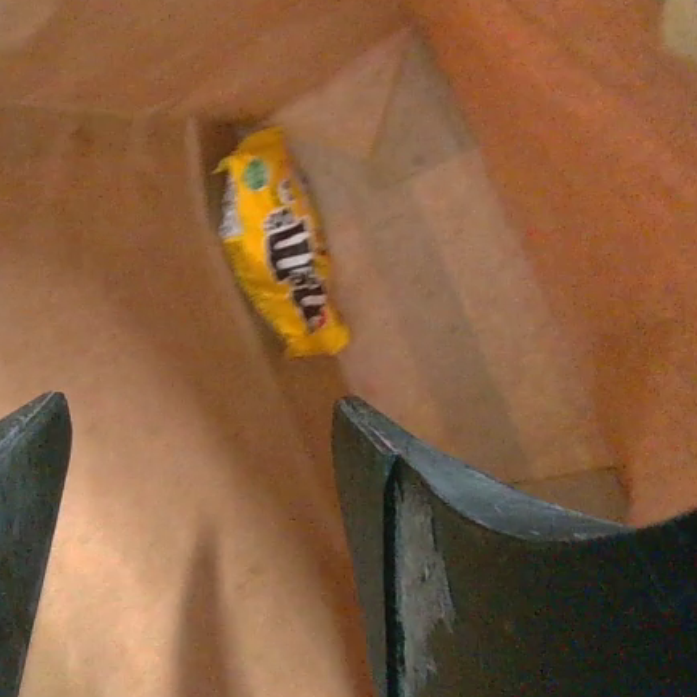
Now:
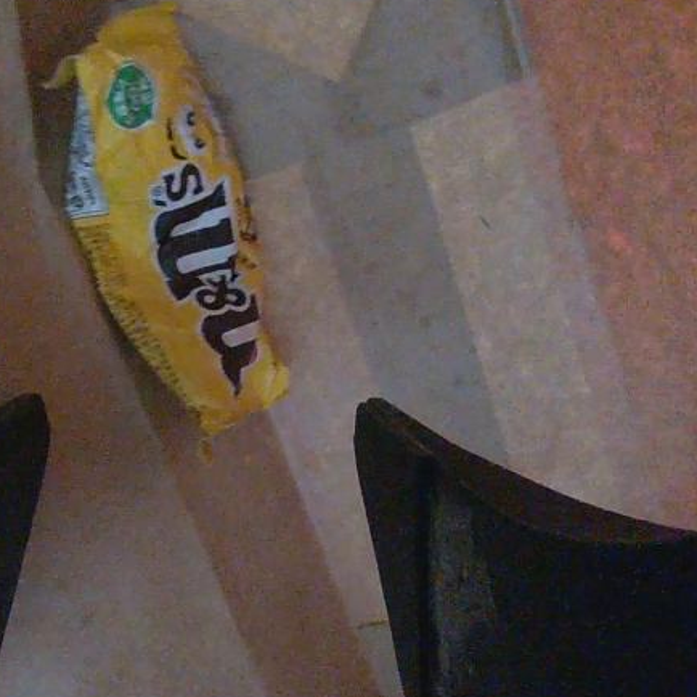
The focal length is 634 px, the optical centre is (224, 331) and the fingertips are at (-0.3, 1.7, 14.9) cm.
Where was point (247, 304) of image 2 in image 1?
[318, 284]
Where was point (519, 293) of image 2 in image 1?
[484, 271]
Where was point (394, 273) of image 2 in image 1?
[408, 265]
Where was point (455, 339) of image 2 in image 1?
[449, 303]
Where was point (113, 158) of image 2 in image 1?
[245, 205]
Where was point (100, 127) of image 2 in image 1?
[239, 190]
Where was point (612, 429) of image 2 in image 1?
[552, 353]
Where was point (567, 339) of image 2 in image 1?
[516, 298]
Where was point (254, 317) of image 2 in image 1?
[323, 291]
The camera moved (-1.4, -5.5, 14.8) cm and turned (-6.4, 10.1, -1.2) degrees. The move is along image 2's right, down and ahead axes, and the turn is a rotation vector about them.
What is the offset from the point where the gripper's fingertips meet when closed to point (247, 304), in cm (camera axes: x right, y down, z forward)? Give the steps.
In image 1: (318, 284)
Lens distortion: small
Without the rotation = (318, 284) rotated by (6.4, -10.1, 1.2) degrees = (208, 213)
Shift in y = 213 - 304 = -91 px
Pixels from centre = 213 - 331 = -118 px
Depth = (focal length * move down - pixels from centre * move ahead) / shift = (634 * (-5.5) - (-118) * 14.8) / (-91) = (-3487 - (-1746.4)) / (-91) = -1740.6 / (-91) = 19.1 cm
Right of the camera = (x - centre x) * depth / focal length = (247 - 224) * 19.1 / 634 = 0.7 cm
Down from the camera = (y - centre y) * depth / focal length = (304 - 331) * 19.1 / 634 = -0.8 cm
From the fingertips = (right, down, depth) - fingertips = (0.7, -0.8, 19.1) - (-0.3, 1.7, 14.9) = (1.0, -2.5, 4.2) cm
Would closing now pinch that exact spot? no
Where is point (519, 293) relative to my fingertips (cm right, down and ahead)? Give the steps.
In image 1: (484, 271)
Lens distortion: small
Without the rotation = (484, 271) rotated by (6.4, -10.1, 1.2) degrees = (366, 208)
Shift in x = 366 - 519 = -153 px
Pixels from centre = 366 - 224 = 142 px
Depth = (focal length * move right - pixels from centre * move ahead) / shift = (634 * (-1.4) - 142 * 14.8) / (-153) = (-887.6 - 2101.6) / (-153) = -2989.2 / (-153) = 19.5 cm
Right of the camera = (x - centre x) * depth / focal length = (519 - 224) * 19.5 / 634 = 9.1 cm
Down from the camera = (y - centre y) * depth / focal length = (293 - 331) * 19.5 / 634 = -1.2 cm
From the fingertips = (right, down, depth) - fingertips = (9.1, -1.2, 19.5) - (-0.3, 1.7, 14.9) = (9.4, -2.9, 4.6) cm
Would closing now pinch that exact spot? no
